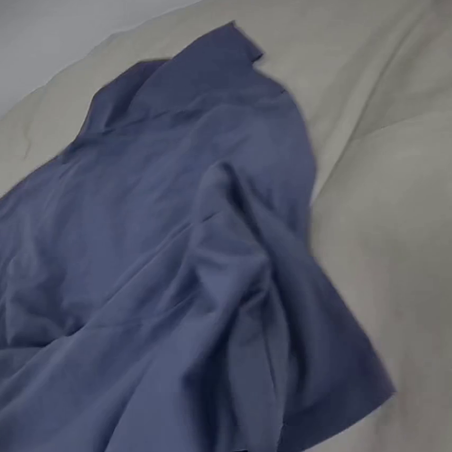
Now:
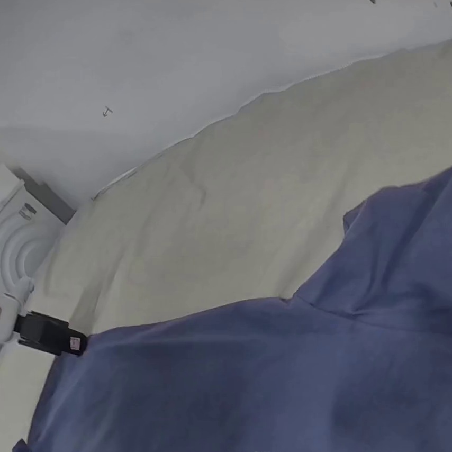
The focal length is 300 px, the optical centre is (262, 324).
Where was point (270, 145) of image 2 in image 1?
[89, 90]
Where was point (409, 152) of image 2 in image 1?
hidden
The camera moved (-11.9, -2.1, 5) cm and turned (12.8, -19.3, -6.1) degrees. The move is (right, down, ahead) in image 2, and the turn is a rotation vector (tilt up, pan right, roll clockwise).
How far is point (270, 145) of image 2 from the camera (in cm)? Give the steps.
Same point in image 1: (89, 90)
Lens distortion: too large to triangulate
Estimated depth ≈ 43.7 cm
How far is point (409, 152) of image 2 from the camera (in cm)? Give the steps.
Same point in image 1: hidden, so can't triangulate
Estimated depth ≈ 26.7 cm
